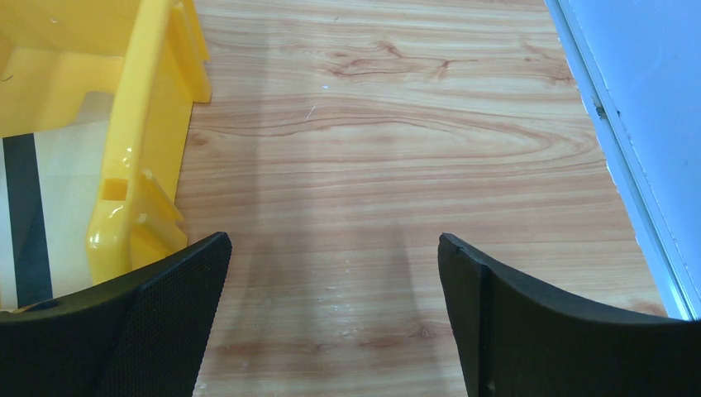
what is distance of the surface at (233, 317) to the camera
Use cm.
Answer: 16.8 centimetres
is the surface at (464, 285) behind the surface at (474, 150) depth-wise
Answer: no
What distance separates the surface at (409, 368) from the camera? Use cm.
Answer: 17.1 centimetres
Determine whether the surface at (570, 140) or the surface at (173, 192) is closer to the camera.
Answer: the surface at (173, 192)
